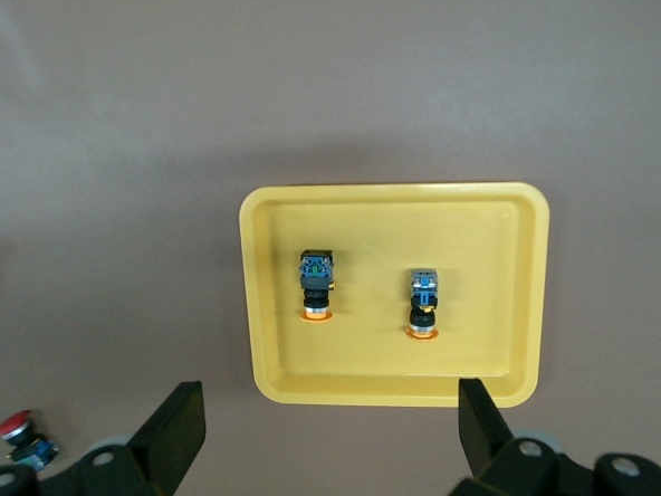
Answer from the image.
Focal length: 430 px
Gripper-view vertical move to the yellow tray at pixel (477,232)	up
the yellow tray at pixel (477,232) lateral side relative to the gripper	right
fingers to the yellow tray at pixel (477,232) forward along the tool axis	32.5 centimeters
